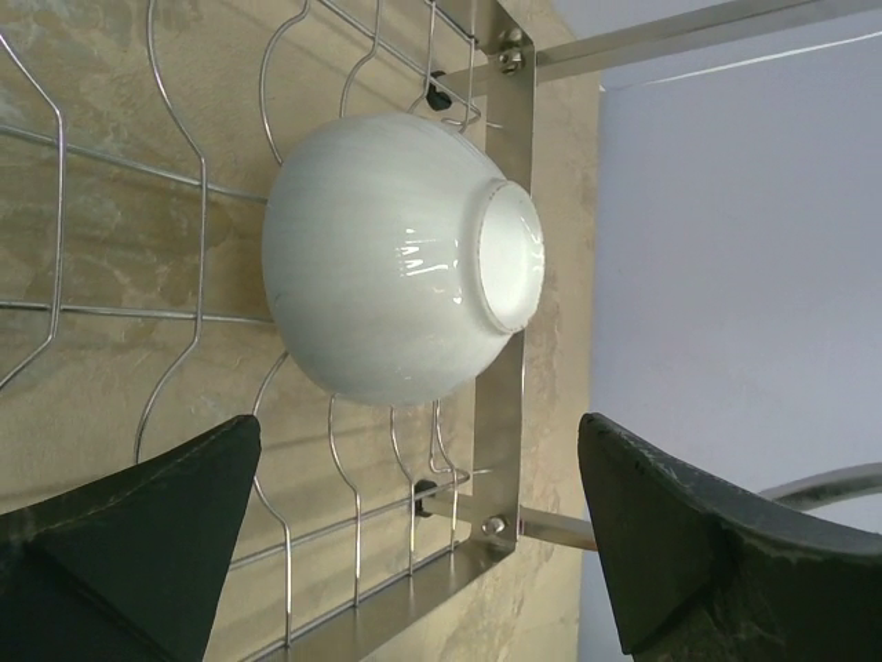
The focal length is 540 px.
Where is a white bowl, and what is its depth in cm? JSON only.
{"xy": [405, 254], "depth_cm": 16.0}
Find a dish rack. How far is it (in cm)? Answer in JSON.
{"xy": [345, 633], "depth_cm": 20.6}
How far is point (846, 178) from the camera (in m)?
0.541
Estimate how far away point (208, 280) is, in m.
0.218
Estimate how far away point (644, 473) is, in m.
0.102
